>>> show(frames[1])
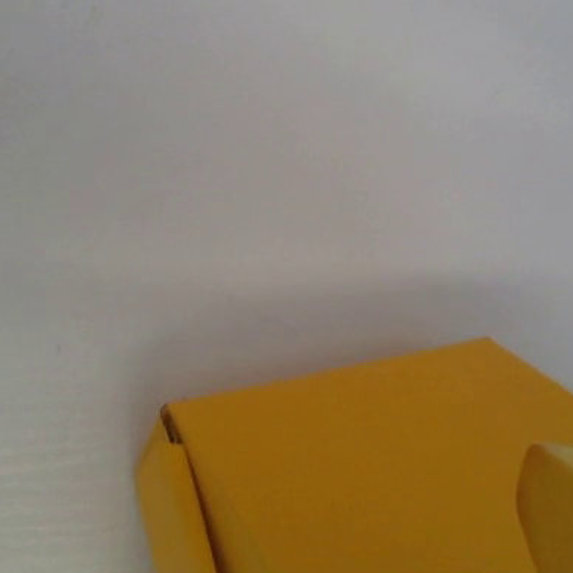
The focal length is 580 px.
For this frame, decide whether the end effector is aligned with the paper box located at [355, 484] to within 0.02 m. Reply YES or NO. NO
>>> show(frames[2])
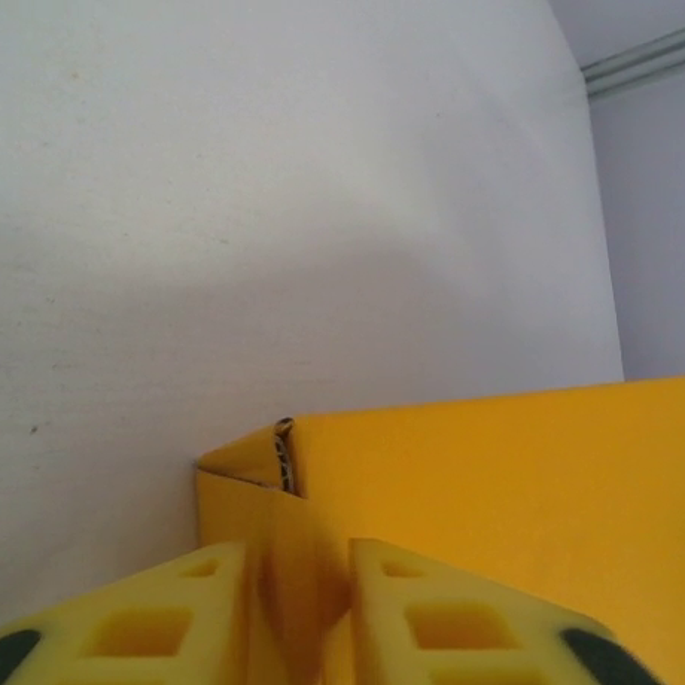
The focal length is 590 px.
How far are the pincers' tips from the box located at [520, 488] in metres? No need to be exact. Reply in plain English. 0.05 m in a straight line.
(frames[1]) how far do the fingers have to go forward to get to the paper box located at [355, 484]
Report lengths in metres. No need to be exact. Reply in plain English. Estimated 0.05 m.
